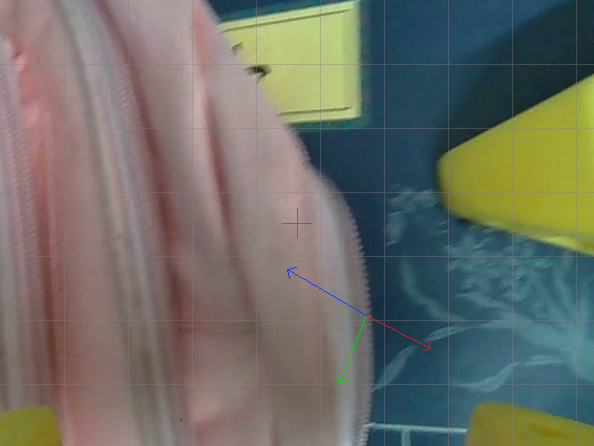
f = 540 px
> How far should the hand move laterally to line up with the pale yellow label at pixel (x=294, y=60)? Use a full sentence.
The TCP must translate sideways to align with the pale yellow label at pixel (x=294, y=60), by 0.008m to the right.
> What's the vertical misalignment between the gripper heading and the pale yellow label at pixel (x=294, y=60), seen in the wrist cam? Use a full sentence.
In gripper coordinates, the vertical delta from the gripper's pointing axis to the pale yellow label at pixel (x=294, y=60) is 0.052m up.
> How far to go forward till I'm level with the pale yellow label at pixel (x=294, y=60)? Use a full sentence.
The approach depth from the fingertips to the pale yellow label at pixel (x=294, y=60) is about 0.071m.
